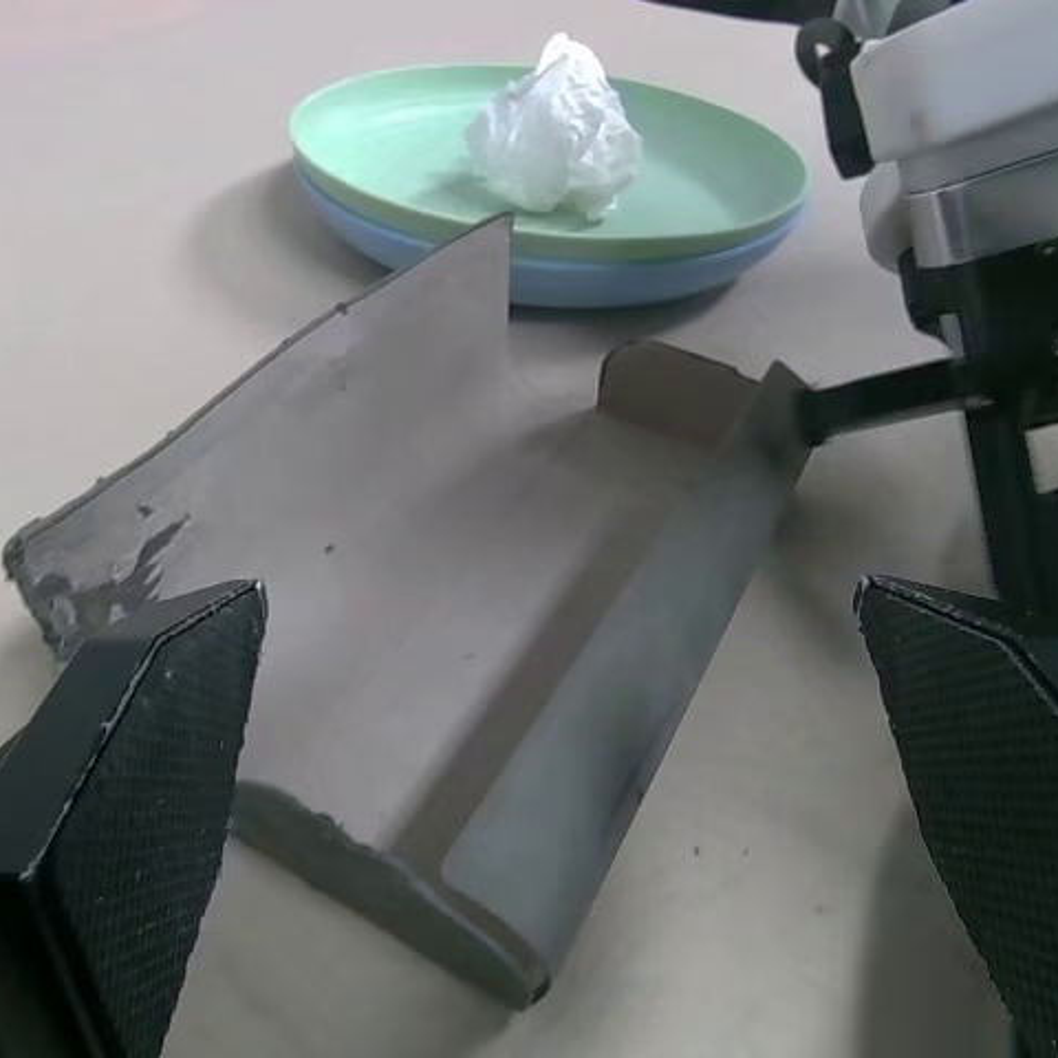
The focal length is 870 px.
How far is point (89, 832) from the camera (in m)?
0.06
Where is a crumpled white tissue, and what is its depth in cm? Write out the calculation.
Position in the image: (552, 133)
Opposite edges: (506, 87), (616, 198)
Span in pixels = √((616 - 506)² + (198 - 87)²) = 156 px
Actual span ≈ 5.5 cm
Depth = focal length × actual span / span in pixels = 870 × 5.5 / 156 = 30.7 cm
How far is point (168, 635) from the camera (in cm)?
7.9
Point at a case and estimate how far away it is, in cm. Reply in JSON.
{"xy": [444, 616], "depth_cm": 18.9}
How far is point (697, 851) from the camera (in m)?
0.15
